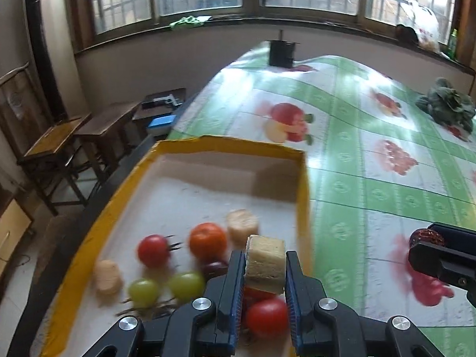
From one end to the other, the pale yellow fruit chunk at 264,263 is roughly 1 in.
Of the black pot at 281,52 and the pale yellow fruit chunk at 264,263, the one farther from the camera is the black pot.
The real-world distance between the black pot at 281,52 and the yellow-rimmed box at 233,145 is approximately 12 in.
